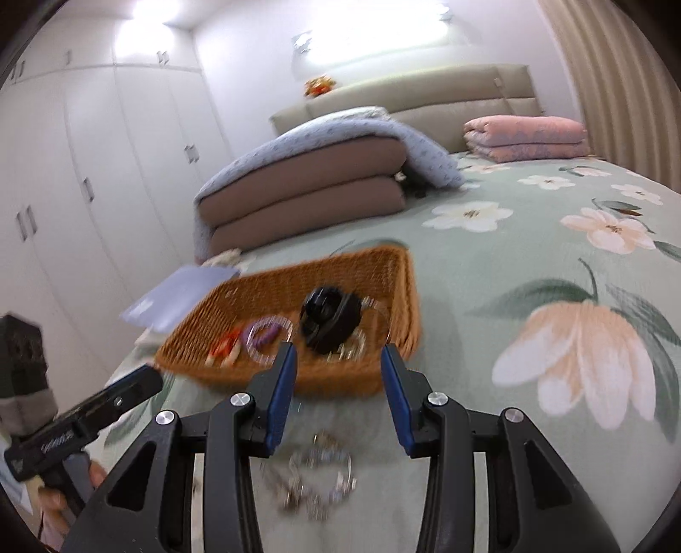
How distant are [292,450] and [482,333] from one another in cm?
20.2

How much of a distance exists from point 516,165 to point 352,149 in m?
0.733

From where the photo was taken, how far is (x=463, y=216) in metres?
0.488

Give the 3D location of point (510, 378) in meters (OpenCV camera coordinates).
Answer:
(0.140, 0.078, 0.170)

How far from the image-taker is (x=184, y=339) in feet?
0.939

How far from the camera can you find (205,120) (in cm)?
158.5

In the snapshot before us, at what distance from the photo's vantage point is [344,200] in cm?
64.9

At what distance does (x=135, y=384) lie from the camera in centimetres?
12.1

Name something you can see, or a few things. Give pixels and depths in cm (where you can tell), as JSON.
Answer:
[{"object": "silver chain bracelet", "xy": [315, 480]}, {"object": "wicker basket", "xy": [383, 272], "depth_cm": 30.6}, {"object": "purple book", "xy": [178, 297], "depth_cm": 47.9}, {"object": "pink blanket", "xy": [528, 136], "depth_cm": 81.3}, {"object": "black watch", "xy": [330, 317]}, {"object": "purple coil bracelet", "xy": [264, 334]}]

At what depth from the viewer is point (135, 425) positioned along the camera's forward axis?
0.235 metres

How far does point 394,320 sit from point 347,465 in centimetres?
13.0

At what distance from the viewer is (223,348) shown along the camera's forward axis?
286 mm

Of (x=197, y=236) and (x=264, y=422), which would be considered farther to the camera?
(x=197, y=236)

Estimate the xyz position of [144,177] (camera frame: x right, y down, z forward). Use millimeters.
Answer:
(-1111, -600, 1087)

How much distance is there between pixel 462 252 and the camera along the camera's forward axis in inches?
14.37

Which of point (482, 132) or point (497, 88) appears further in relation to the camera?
point (497, 88)

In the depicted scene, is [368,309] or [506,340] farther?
[368,309]

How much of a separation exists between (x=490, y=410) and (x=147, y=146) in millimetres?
1819
